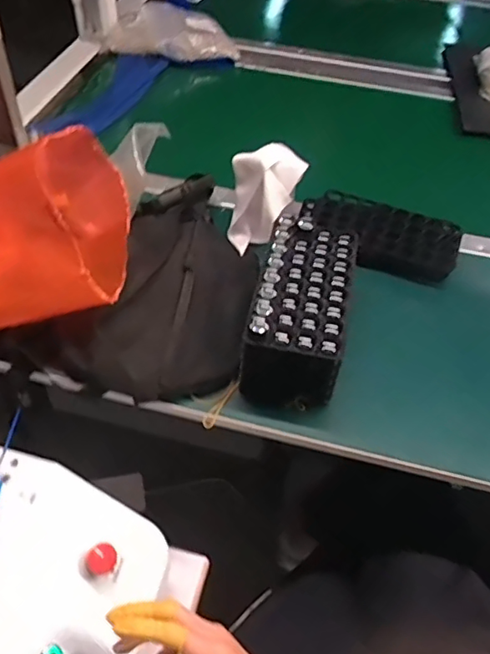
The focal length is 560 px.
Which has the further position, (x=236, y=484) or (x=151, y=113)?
(x=236, y=484)

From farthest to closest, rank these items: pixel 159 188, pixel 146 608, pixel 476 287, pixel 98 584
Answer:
pixel 159 188, pixel 476 287, pixel 98 584, pixel 146 608

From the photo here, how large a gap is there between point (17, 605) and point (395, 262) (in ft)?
1.876

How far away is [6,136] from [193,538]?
0.912m

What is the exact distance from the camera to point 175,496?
4.183 feet

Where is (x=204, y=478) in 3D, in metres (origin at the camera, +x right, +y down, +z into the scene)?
(-0.092, 0.347, 1.283)

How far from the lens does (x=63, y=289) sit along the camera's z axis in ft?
1.864

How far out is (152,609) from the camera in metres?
0.470

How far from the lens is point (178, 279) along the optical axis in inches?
26.68

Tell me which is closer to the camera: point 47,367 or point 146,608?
point 146,608

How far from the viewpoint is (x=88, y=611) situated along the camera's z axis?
53.5cm

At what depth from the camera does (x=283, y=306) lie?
1.865 ft

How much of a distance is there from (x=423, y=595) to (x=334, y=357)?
0.340 meters

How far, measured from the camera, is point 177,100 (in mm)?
1101

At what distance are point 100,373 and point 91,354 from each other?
0.022 meters

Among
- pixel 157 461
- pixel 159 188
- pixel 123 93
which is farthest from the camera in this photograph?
pixel 157 461

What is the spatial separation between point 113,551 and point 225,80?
895 mm

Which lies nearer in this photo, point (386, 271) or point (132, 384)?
point (132, 384)

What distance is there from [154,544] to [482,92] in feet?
3.204

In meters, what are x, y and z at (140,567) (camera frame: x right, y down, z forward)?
(-0.110, 0.253, 0.587)

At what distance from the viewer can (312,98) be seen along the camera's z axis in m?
1.145

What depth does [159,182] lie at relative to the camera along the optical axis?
81.3cm

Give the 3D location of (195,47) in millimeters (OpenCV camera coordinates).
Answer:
(-93, -525, 1047)
